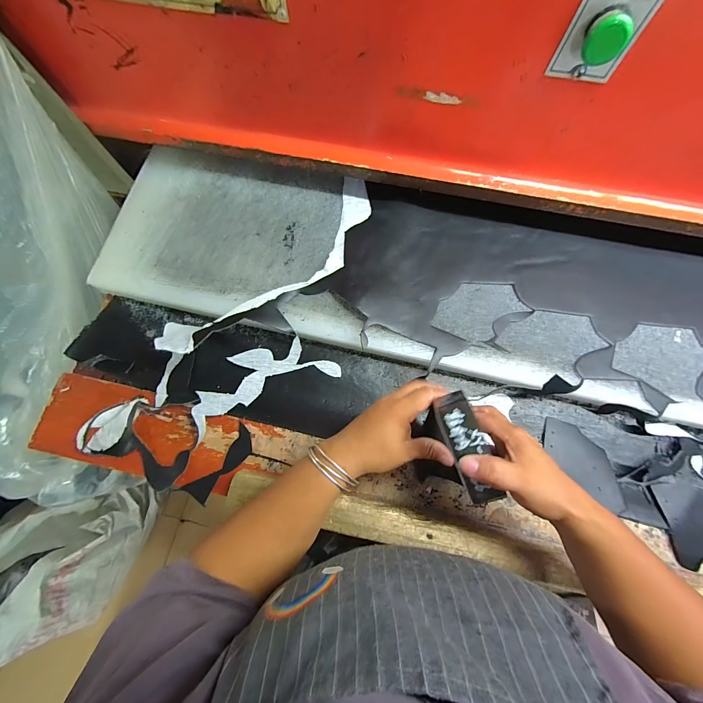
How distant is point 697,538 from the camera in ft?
1.24

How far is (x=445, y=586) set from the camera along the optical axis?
8.71 inches

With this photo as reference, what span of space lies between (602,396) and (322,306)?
412mm

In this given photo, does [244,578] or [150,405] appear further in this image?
[150,405]

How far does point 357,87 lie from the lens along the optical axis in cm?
35.8

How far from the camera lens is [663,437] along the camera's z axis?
17.12 inches

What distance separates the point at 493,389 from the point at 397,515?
8.93 inches

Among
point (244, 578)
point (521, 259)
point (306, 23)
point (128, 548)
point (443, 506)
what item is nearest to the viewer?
point (244, 578)

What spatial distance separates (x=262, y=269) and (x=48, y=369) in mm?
363

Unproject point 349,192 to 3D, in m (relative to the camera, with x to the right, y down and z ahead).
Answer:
(-0.004, -0.262, 0.502)

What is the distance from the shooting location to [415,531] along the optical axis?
1.175 ft

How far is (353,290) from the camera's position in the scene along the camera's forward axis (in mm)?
453

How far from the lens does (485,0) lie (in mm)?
268

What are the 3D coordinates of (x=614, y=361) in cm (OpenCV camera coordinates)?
(37.1, 1.4, 43.0)

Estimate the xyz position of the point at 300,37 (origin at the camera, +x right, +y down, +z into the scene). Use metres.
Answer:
(-0.054, -0.333, 0.323)

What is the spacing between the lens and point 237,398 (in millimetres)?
431

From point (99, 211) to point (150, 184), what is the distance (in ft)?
0.31

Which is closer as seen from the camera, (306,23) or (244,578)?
(244,578)

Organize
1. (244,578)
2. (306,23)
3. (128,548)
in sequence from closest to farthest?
(244,578)
(306,23)
(128,548)

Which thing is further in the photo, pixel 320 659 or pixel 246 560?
pixel 246 560

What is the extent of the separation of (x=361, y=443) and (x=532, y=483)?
0.512ft

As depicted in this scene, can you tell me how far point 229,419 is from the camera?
0.43 meters

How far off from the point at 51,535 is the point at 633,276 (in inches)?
65.31
